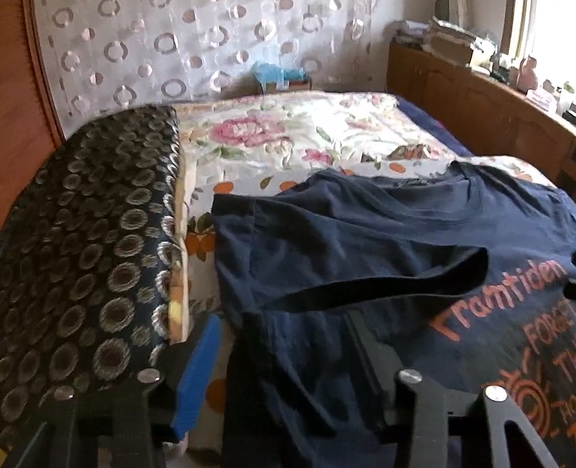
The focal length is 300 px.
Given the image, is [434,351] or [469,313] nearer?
[434,351]

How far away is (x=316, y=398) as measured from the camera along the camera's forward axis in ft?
0.447

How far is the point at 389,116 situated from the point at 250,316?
1.211m

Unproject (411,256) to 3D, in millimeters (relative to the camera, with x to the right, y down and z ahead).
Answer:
(96, 17, 219)

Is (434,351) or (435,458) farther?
(434,351)

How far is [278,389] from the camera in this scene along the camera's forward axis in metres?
0.134

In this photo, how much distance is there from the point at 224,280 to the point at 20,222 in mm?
181

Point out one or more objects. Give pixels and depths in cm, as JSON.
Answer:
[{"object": "floral bedsheet", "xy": [301, 138], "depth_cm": 93.4}]

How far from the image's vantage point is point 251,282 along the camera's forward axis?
0.634 ft

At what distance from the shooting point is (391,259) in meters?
0.216

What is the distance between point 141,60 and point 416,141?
5.089 ft

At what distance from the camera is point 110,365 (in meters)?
0.088

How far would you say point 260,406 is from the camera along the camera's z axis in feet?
0.425

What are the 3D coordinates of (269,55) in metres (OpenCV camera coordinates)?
(-0.104, -1.125, 1.657)

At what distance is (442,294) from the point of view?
0.581ft

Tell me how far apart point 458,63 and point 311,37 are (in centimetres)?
92.4

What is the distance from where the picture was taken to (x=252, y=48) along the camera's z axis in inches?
62.96

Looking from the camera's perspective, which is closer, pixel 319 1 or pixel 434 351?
pixel 434 351
